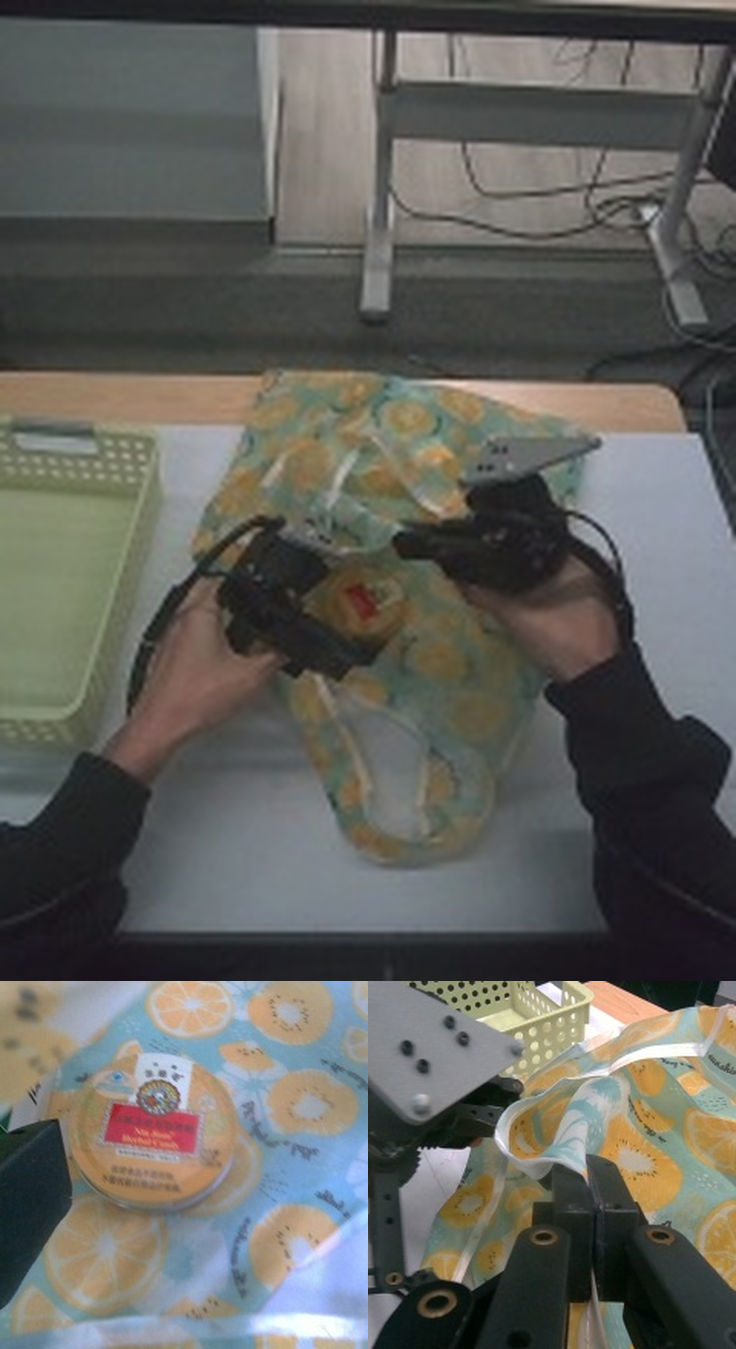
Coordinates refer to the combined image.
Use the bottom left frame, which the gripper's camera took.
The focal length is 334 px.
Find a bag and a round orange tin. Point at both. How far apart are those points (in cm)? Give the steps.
Bag: pixel (340, 1096), depth: about 17.2 cm
Round orange tin: pixel (152, 1139), depth: about 13.8 cm
Offset across the image: about 9.5 cm
Depth offset = 17.2 - 13.8 = 3.4 cm
Distance = sqrt(offset across the image^2 + depth offset^2) = sqrt(9.5^2 + 3.4^2) = 10.1 cm
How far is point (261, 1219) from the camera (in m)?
0.15
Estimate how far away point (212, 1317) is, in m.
0.13
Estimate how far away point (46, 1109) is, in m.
0.16
